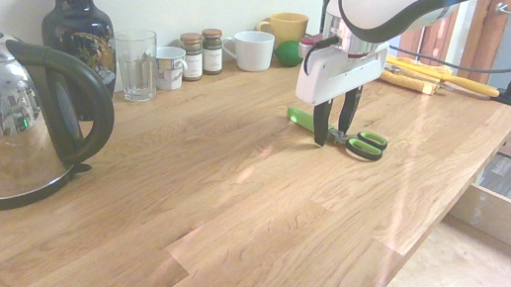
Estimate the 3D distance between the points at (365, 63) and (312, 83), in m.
0.13
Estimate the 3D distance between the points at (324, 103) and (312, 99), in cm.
4.7
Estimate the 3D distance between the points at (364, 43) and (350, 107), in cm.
15.4
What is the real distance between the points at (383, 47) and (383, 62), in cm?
3.3
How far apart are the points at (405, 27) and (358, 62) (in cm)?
20.0
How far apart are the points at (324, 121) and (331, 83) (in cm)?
7.5
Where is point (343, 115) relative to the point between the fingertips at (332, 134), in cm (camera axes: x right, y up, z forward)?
2.2, 3.3, 1.3
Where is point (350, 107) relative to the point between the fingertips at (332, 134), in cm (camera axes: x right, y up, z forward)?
3.1, 4.8, -0.4
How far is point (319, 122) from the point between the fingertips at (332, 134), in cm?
6.5
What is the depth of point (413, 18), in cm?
40.6
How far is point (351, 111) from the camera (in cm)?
68.0
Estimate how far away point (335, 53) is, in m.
0.56
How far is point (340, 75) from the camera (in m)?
0.59
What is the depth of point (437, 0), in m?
0.38
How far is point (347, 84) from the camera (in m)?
0.61
